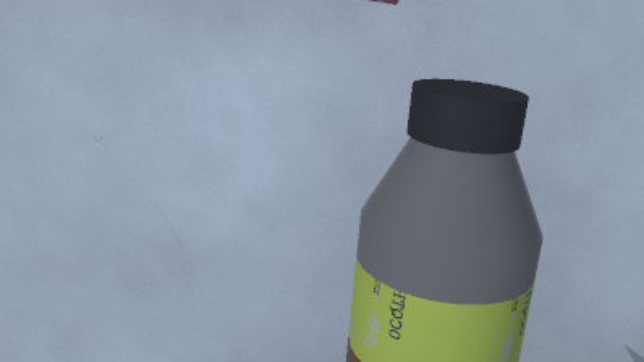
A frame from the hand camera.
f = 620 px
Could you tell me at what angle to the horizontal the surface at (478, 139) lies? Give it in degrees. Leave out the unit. 8
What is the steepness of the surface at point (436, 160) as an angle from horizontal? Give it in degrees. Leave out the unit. 39
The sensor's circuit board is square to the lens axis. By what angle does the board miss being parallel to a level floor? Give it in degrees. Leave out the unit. 20
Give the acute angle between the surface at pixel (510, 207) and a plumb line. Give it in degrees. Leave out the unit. 42
